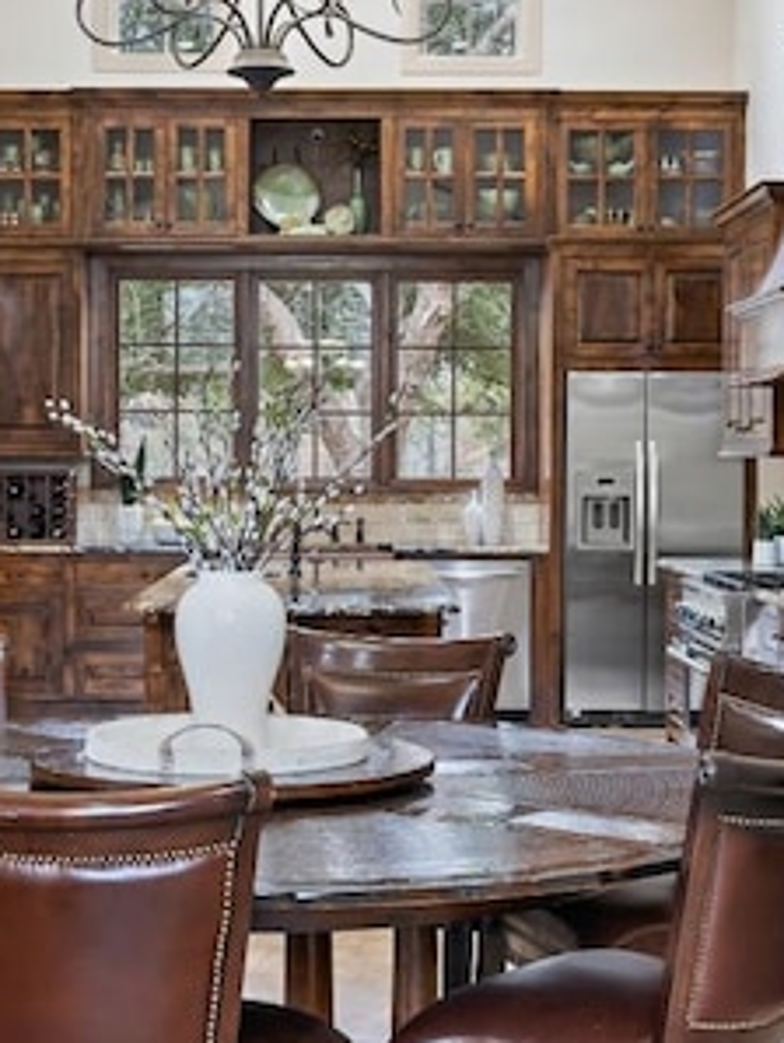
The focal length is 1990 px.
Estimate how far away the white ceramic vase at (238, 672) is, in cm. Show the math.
Endpoints: (244, 571), (213, 725)
Real span: about 26.4 cm
Span in the image = sqrt((244 - 213)^2 + (725 - 571)^2) = 157 px
Depth = focal length * real span / span in the image = 1990 * 26.4 / 157 = 334.6 cm
